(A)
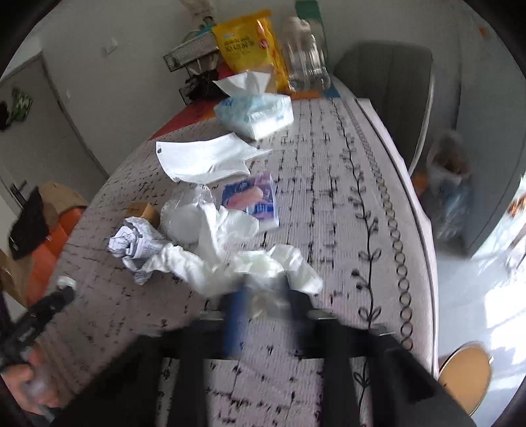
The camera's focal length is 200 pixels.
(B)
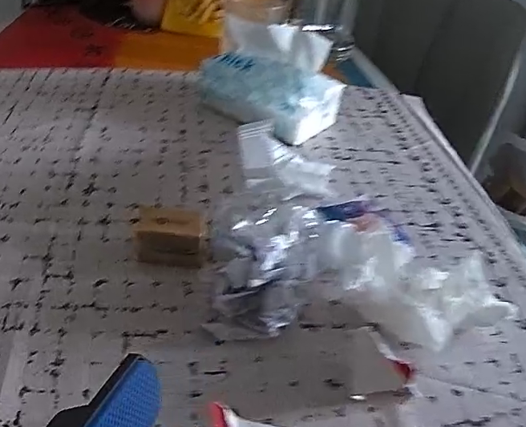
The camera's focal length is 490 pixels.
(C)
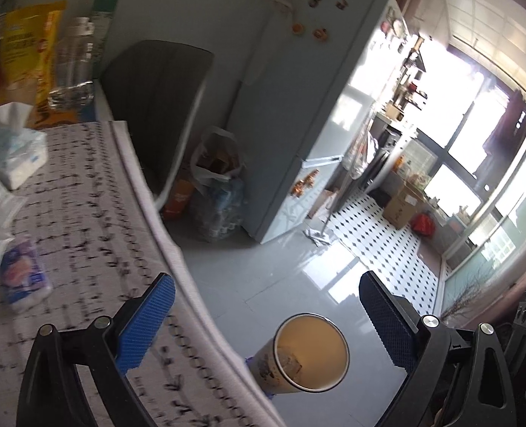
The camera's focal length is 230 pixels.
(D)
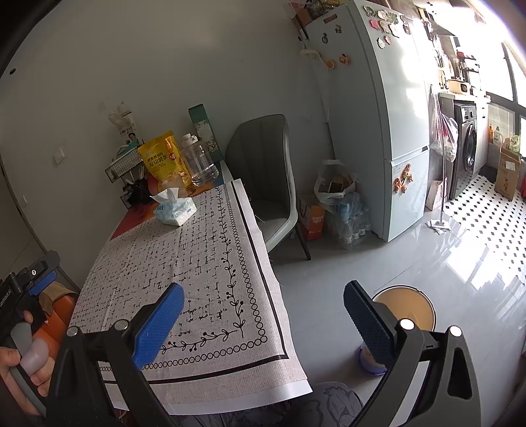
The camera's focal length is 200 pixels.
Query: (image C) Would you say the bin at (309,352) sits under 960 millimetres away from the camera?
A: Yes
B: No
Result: A
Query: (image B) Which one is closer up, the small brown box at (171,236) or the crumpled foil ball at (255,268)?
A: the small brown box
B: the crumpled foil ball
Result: B
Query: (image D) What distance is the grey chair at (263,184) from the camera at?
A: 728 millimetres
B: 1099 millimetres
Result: B
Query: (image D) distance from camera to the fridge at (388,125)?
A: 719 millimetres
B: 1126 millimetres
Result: A
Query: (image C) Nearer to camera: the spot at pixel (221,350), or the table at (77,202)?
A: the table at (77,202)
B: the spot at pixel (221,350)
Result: B
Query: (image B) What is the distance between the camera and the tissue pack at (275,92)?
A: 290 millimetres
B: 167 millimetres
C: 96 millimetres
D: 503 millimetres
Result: D
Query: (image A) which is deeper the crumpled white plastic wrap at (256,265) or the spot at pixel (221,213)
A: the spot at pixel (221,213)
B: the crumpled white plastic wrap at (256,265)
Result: A
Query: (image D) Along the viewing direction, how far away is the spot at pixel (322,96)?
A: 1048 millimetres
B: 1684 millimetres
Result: A
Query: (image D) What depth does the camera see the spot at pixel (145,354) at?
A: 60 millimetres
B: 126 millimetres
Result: A
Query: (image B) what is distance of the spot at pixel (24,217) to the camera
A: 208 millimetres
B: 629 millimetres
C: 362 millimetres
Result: C
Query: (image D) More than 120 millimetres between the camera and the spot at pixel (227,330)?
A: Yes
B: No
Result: A
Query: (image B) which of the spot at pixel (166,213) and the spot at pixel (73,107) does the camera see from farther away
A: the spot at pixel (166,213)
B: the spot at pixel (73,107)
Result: B
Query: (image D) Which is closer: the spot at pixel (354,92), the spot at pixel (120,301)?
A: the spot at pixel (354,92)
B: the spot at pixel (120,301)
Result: B
